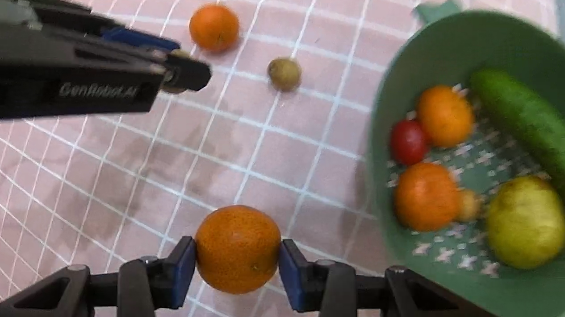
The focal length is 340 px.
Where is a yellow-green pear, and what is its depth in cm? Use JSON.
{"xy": [527, 222], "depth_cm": 14.5}
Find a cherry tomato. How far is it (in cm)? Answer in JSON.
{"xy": [408, 141], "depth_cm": 19.8}
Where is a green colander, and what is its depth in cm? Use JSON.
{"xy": [412, 76], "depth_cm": 18.4}
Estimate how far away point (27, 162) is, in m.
0.335
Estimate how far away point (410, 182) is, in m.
0.190
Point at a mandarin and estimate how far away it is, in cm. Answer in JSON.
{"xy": [238, 249], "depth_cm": 13.2}
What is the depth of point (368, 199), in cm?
22.7
